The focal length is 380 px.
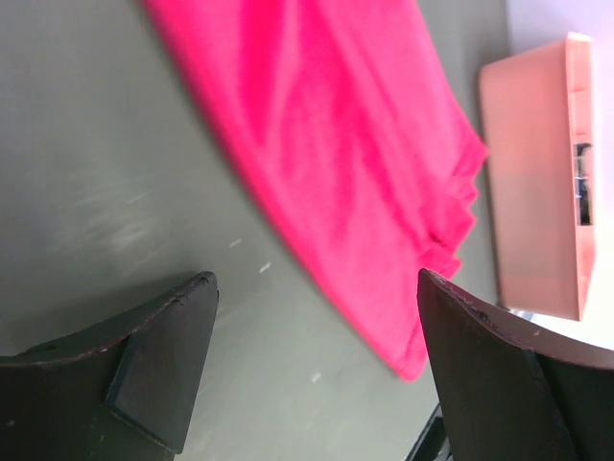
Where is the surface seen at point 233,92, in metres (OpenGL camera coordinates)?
(-0.032, 0.057, -0.153)

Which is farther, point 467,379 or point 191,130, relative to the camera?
point 191,130

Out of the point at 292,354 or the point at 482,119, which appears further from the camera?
the point at 482,119

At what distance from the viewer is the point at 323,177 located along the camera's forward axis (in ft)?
0.648

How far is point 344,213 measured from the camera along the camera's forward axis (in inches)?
8.37

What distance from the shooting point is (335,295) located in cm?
20.9

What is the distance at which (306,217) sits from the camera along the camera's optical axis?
188 mm

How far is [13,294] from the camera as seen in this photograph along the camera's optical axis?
0.104 m

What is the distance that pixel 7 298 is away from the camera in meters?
0.103

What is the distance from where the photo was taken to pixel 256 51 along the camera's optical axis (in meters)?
0.164

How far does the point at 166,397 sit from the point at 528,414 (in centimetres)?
8.7

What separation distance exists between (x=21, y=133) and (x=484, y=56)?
45.3 centimetres

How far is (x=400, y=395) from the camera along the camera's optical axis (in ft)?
0.893

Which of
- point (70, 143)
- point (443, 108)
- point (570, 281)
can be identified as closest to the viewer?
point (70, 143)

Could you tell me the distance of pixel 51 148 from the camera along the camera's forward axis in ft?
0.360

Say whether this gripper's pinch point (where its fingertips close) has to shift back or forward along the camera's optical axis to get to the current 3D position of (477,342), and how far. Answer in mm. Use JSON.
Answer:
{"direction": "back", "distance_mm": 58}

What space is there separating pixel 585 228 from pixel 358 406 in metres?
0.497

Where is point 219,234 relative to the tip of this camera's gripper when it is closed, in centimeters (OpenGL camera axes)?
(-3.9, 1.8, -0.5)

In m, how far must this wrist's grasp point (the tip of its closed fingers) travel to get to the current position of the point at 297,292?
0.043

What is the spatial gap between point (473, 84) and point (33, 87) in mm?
393

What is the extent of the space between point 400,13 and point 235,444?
0.906 ft

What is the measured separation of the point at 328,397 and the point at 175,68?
0.179 meters

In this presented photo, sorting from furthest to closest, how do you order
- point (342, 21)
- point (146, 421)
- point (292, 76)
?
point (342, 21), point (292, 76), point (146, 421)

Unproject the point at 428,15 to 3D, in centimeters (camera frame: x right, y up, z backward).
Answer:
(9.7, 17.8, -30.8)

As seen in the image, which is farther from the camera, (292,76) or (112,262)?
(292,76)

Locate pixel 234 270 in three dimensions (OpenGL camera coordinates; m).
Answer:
(-0.033, -0.017, -0.161)

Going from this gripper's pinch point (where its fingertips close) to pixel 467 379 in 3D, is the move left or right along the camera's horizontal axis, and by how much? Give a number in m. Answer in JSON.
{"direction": "right", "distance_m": 0.040}
